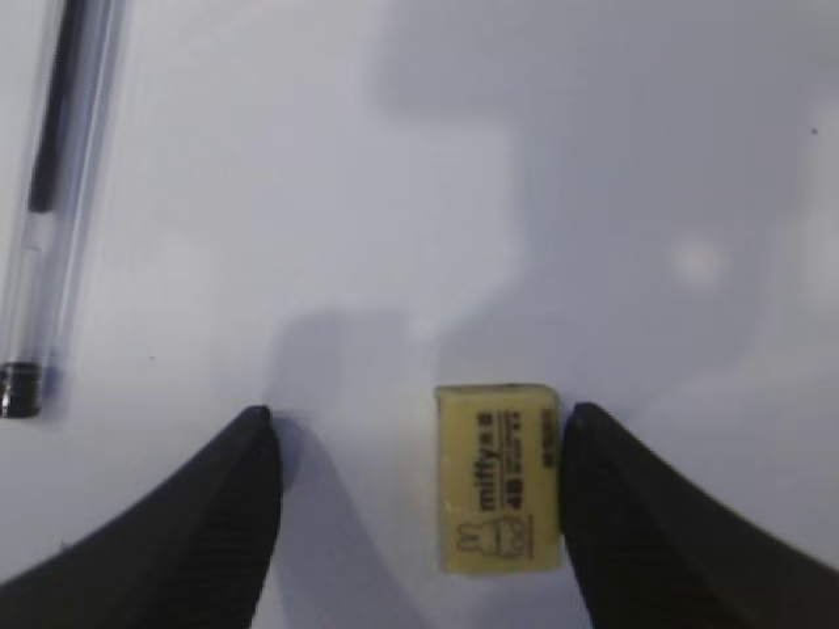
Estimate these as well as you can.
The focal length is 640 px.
What is the two-direction offset between the gripper axis and the eraser @ [498, 476]? (Unit: millimetres) Digits only. Positive means right and down. -> [14, 4]
Tell me the distance from the viewpoint to the eraser @ [498, 476]. (Unit: millimetres) Digits only. -> 114
